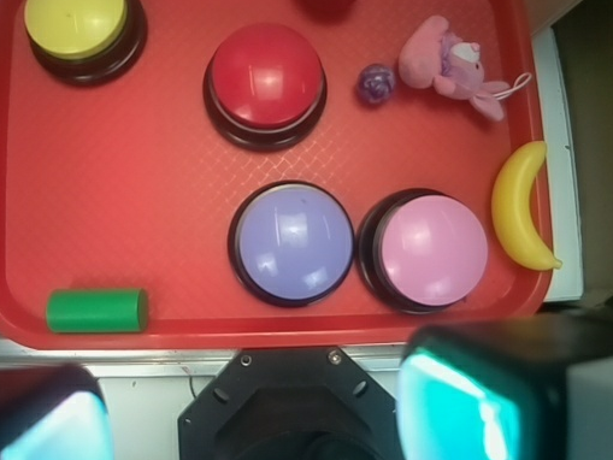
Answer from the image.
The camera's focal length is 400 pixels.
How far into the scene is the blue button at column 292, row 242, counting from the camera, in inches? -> 9.8 inches
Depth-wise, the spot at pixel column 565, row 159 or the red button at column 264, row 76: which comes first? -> the red button at column 264, row 76
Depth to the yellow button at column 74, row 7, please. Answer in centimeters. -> 25.2 centimeters
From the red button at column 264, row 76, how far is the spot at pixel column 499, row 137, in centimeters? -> 18.4 centimeters
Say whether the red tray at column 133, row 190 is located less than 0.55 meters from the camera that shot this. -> yes
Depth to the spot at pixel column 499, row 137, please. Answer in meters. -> 0.313 meters
